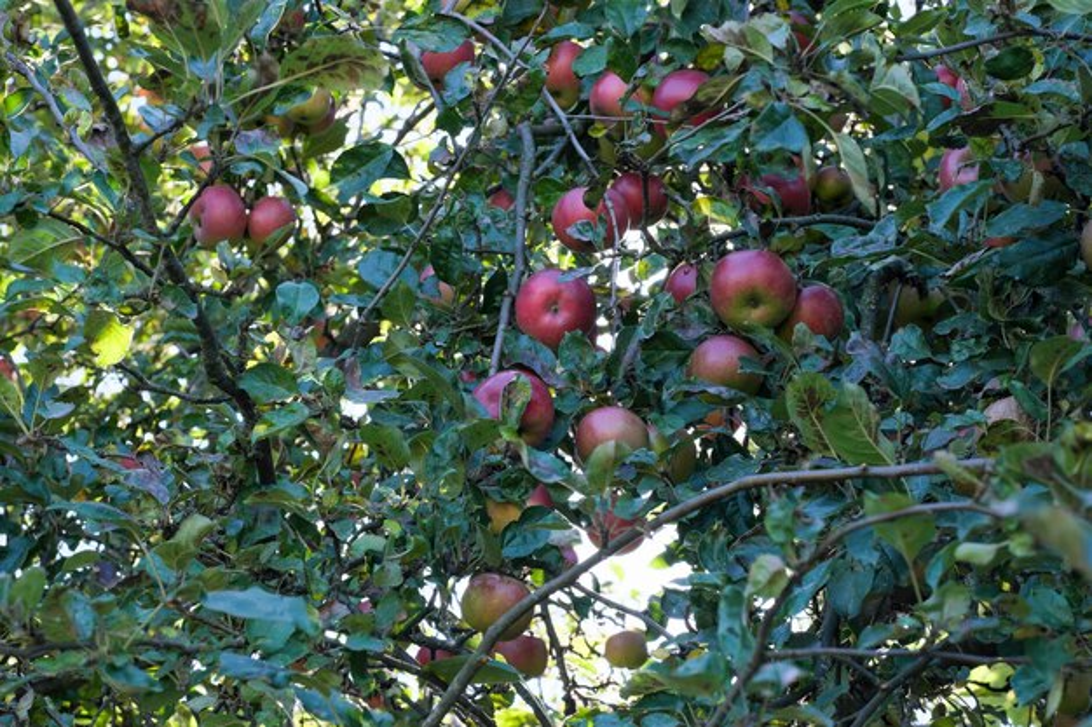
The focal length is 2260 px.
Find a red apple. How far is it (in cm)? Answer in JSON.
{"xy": [752, 288], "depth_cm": 195.2}
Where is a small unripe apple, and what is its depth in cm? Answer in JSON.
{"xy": [494, 604], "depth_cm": 193.7}
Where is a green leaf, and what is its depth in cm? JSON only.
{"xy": [264, 607], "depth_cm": 151.6}
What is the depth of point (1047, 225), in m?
1.887
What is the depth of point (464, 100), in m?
2.060
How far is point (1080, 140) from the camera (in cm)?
192.2
